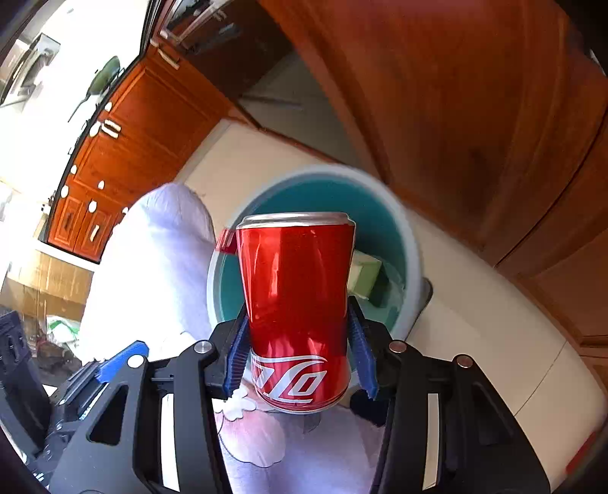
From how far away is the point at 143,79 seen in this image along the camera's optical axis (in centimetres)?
77.8

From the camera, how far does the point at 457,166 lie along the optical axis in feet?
0.838

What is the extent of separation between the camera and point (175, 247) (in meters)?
0.332

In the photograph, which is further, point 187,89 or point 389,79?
point 187,89

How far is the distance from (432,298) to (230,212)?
2.702 feet

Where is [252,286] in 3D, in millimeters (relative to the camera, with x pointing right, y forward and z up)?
(-19, 90, -17)

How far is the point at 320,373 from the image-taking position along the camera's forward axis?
8.9 centimetres

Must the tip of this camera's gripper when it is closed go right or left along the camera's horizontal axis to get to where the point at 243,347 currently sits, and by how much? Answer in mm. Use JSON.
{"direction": "left", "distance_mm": 25}

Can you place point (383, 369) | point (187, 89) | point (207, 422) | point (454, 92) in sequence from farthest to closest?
point (187, 89), point (454, 92), point (383, 369), point (207, 422)

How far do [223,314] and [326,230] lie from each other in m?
0.218

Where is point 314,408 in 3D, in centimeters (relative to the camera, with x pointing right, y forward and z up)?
(0.7, 9.1, -7.8)

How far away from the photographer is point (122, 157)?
0.960 m

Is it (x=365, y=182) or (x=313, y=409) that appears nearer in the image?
(x=313, y=409)

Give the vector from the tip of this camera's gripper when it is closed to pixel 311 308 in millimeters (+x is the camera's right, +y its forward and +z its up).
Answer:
(3, -43, 12)

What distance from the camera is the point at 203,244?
40.2 cm

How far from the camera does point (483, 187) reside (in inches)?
9.43

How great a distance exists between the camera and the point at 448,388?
2.22 inches

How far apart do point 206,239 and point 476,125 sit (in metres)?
0.475

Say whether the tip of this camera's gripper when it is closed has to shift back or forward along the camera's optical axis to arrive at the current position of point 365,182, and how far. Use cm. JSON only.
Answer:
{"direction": "forward", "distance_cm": 7.4}

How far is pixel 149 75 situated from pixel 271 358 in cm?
140.0

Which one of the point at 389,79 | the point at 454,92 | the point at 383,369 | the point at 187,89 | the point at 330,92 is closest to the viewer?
the point at 383,369

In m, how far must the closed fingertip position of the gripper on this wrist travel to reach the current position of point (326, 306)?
0.045

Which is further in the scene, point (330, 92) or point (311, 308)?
point (330, 92)

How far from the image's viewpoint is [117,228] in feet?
1.305

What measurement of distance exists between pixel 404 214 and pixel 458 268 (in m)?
0.442

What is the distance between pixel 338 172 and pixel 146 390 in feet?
0.740

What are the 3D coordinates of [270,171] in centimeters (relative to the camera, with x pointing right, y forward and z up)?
(-12.3, 92.4, 30.2)
